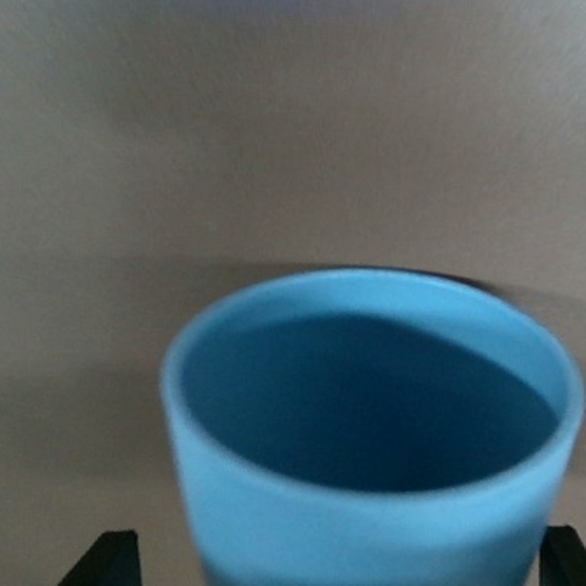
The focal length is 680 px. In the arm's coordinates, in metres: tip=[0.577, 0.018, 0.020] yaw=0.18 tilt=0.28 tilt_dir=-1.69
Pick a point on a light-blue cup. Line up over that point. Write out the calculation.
Light-blue cup: at (375, 422)
Spot straight below the gripper: (341, 539)
Error right in the picture ≈ 0.007 m
Error up in the picture ≈ 0.021 m
Picture right, in the arm's axes = (cos(yaw), sin(yaw)) = (cos(0.18), sin(0.18)) = (0.984, 0.179)
Picture up, in the arm's axes = (-sin(yaw), cos(yaw)) = (-0.179, 0.984)
Move = error right × picture right + error up × picture up = 0.007 × (0.984, 0.179) + 0.021 × (-0.179, 0.984) = (0.003, 0.022) m
Goal = tip + move = (0.577, 0.018) + (0.003, 0.022) = (0.580, 0.040) m
Length of the move = √(0.003² + 0.022²) = 0.022 m
Lined up before moving (within 0.02 m)? 0.022 ≥ 0.02, so no
